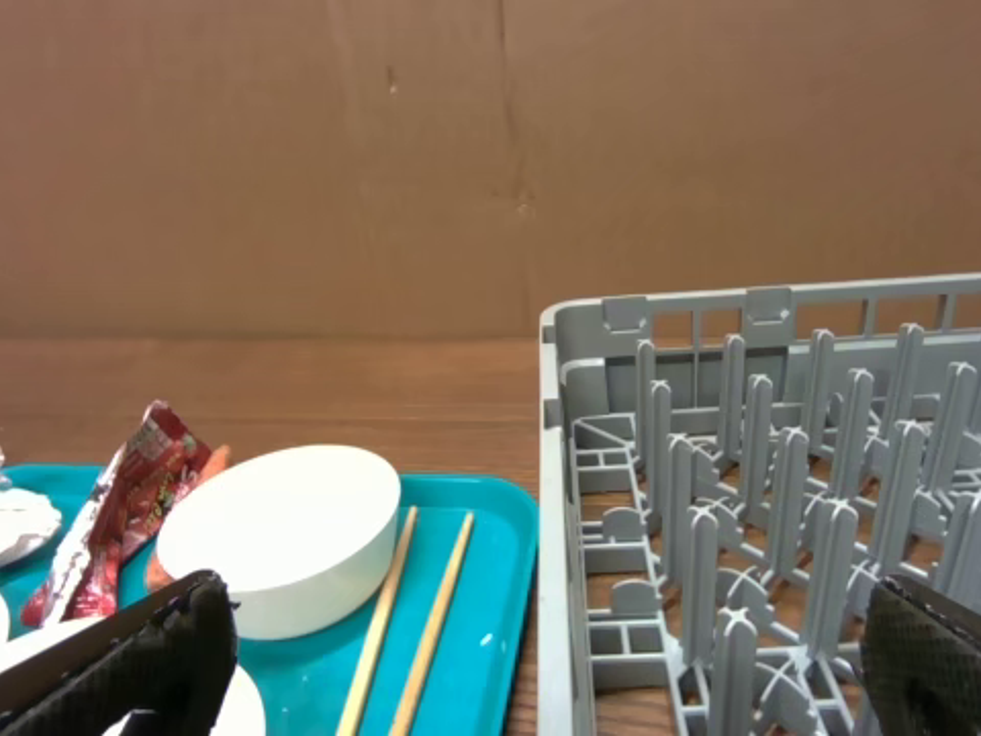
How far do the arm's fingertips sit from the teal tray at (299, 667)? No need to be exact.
264mm
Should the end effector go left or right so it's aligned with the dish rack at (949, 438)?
Right
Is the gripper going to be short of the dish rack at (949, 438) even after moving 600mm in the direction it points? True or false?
False
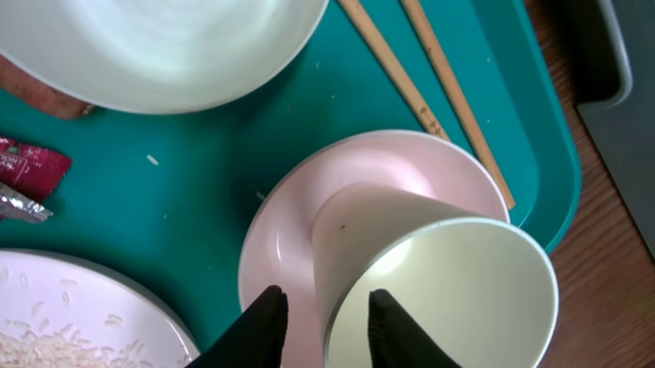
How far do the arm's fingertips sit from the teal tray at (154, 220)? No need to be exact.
108mm
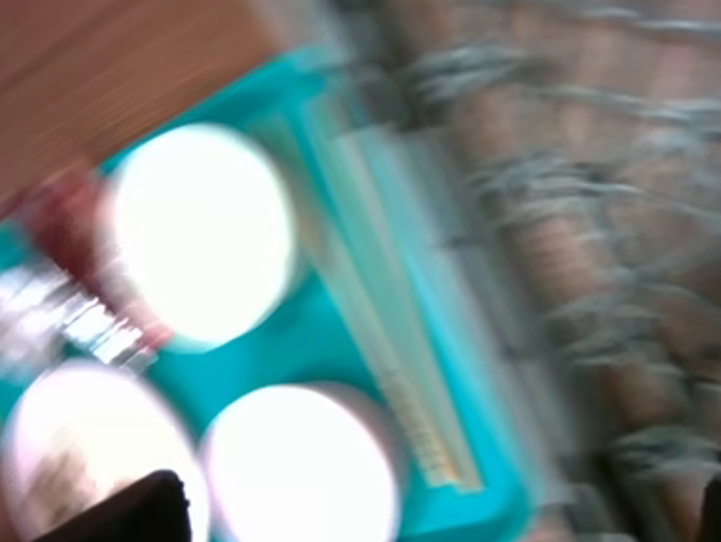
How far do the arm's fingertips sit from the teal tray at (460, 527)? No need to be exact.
290mm
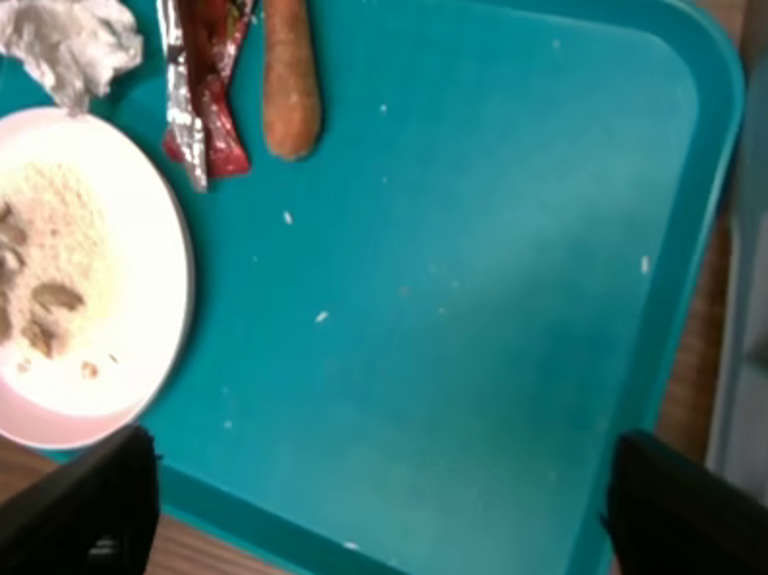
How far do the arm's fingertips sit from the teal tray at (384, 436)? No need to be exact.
221mm
